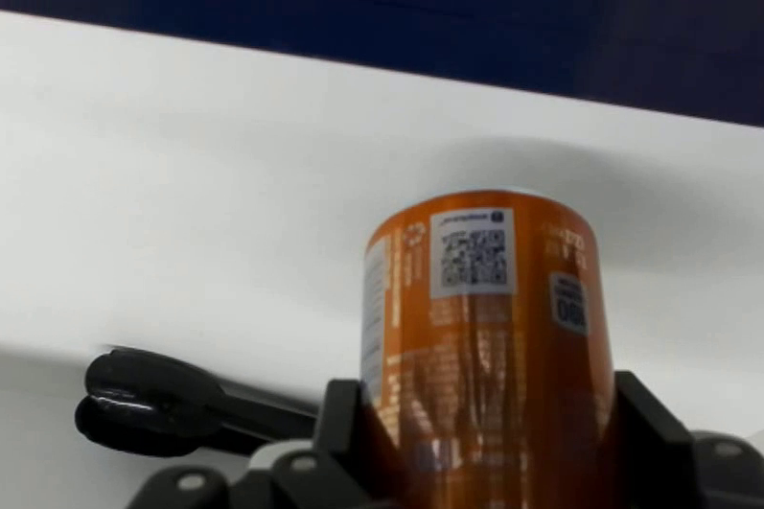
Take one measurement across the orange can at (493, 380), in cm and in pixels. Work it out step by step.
True span ≈ 5.2 cm
Opposite edges: (363, 390), (612, 371)
Apparent span = sqrt((612 - 363)^2 + (390 - 371)^2) = 250 px
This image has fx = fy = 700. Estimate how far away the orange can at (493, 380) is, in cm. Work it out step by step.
Depth = focal length * true span / apparent span = 700 * 5.2 / 250 = 14.6 cm
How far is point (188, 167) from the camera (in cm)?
21.6
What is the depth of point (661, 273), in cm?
23.0
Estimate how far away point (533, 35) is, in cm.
17.5
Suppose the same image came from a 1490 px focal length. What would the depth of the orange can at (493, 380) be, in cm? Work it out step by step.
Depth = focal length * true span / apparent span = 1490 * 5.2 / 250 = 31.0 cm
